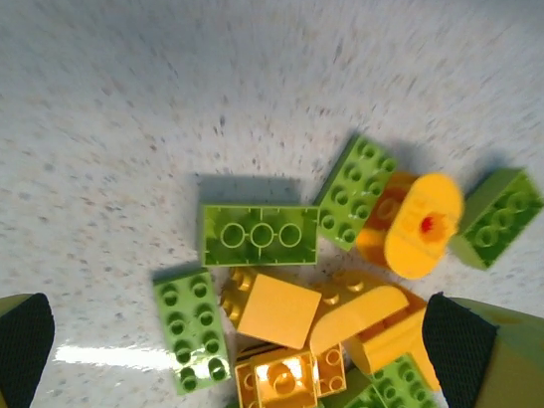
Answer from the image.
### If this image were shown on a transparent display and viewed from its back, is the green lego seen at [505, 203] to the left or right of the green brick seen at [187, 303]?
Left.

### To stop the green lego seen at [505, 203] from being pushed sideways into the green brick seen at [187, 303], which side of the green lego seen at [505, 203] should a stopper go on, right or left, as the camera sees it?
Left.

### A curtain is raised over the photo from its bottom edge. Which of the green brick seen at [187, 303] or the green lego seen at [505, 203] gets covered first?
The green brick.

